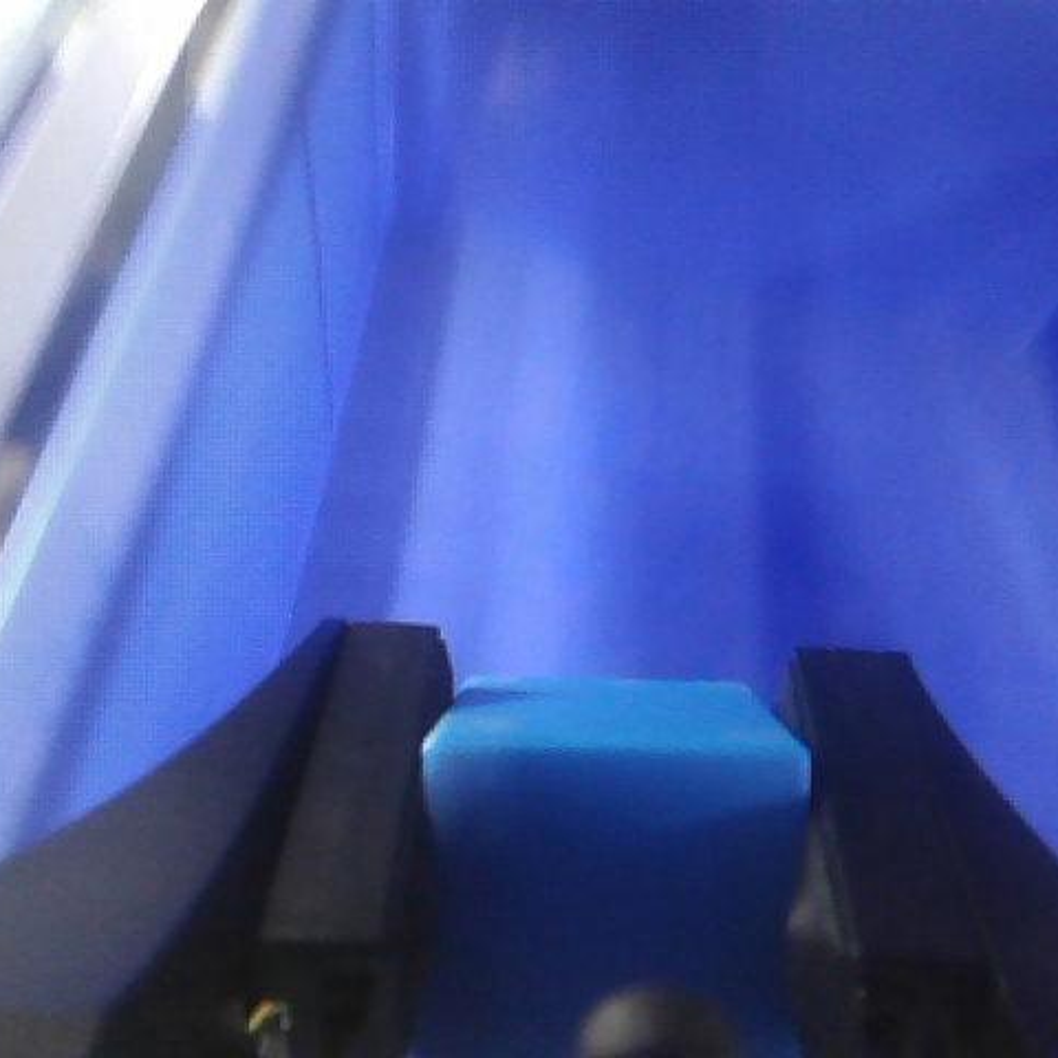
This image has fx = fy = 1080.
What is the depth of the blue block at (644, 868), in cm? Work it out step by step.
Real size ≈ 3.0 cm
Edge pixels: (438, 867), (795, 870)
Size in pixels = √((795 - 438)² + (870 - 867)²) = 357 px
Depth = focal length × real size / size in pixels = 1080 × 3.0 / 357 = 9.1 cm
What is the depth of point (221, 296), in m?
0.245
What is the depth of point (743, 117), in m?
0.434
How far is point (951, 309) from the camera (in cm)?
50.5
